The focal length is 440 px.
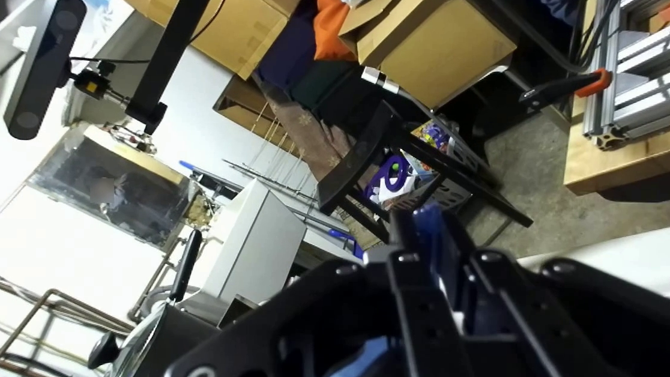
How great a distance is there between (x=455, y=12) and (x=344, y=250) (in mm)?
1869

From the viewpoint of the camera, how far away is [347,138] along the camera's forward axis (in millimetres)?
2920

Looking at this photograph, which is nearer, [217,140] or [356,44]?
[356,44]

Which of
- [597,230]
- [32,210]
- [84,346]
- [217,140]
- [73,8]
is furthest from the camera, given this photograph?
[217,140]

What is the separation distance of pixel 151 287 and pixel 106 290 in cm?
23.1

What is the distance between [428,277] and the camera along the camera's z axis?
118 mm

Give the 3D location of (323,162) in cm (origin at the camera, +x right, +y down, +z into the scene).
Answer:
(-7.4, -16.3, 281.4)

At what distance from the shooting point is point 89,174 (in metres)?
2.867

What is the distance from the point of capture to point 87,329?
2.318 meters

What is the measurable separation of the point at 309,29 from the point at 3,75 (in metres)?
1.894

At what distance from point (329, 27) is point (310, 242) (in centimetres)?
139.8

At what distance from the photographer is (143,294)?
256.6 centimetres

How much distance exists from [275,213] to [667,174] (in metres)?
2.122

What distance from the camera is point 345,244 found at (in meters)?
3.249

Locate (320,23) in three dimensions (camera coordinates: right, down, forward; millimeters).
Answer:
(-76, -899, 2395)

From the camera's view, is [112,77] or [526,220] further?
[526,220]

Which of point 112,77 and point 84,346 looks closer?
point 112,77

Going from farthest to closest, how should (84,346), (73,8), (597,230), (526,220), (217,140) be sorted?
(217,140)
(84,346)
(526,220)
(597,230)
(73,8)

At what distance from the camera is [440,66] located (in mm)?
2080

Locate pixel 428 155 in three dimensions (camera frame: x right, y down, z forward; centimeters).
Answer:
(39.1, -14.0, 183.3)

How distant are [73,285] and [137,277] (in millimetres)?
322

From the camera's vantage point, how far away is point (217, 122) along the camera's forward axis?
3519 millimetres

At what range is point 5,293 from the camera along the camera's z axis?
2264 mm
